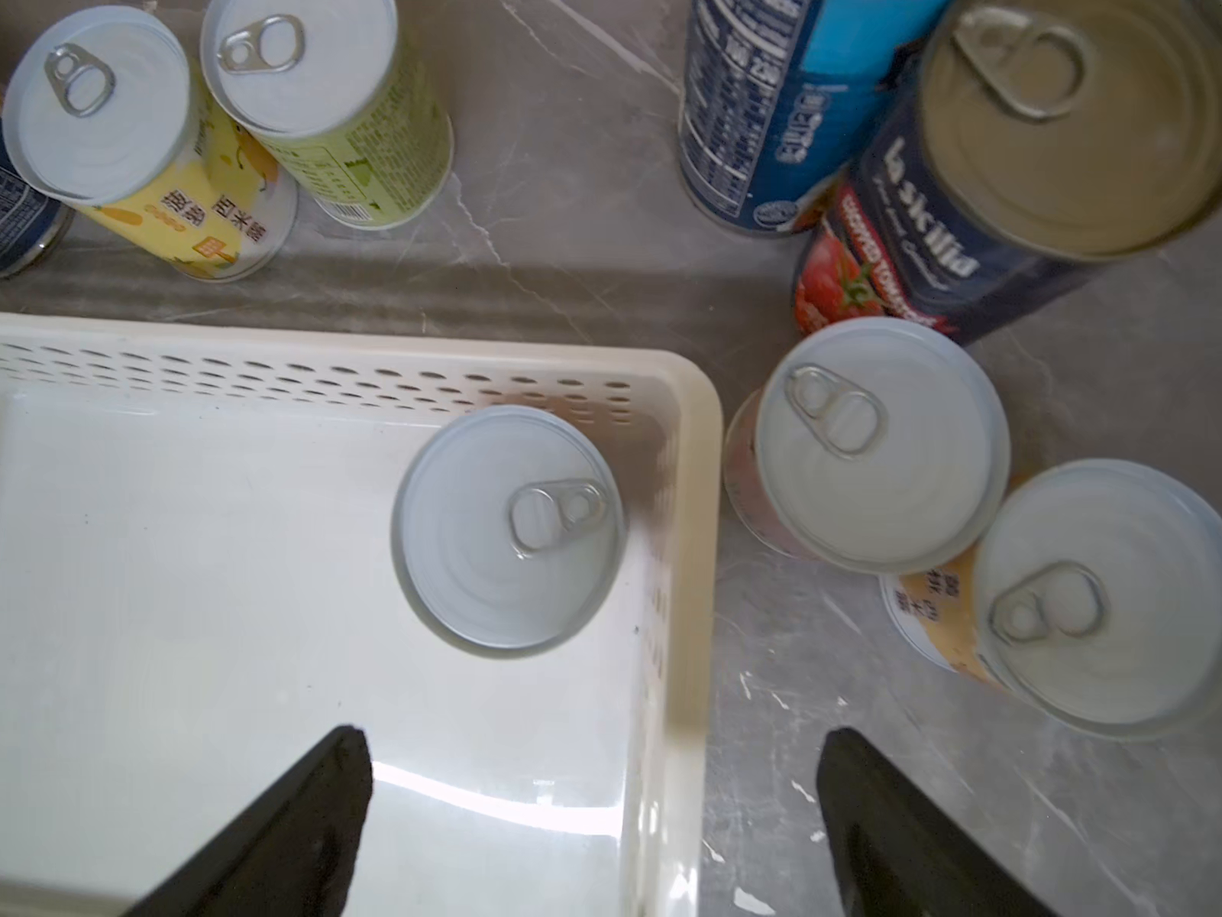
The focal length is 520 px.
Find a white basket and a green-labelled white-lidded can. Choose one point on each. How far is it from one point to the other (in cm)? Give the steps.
White basket: pixel (153, 613), depth ≈ 23.4 cm
Green-labelled white-lidded can: pixel (311, 68), depth ≈ 19.0 cm
Gap in the image plane ≈ 22.1 cm
Depth gap = 23.4 - 19.0 = 4.4 cm
Distance = √(gap in the image plane² + depth gap²) = √(22.1² + 4.4²) = 22.5 cm
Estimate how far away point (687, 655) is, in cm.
13.9
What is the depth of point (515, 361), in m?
0.153
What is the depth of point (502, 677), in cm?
22.1
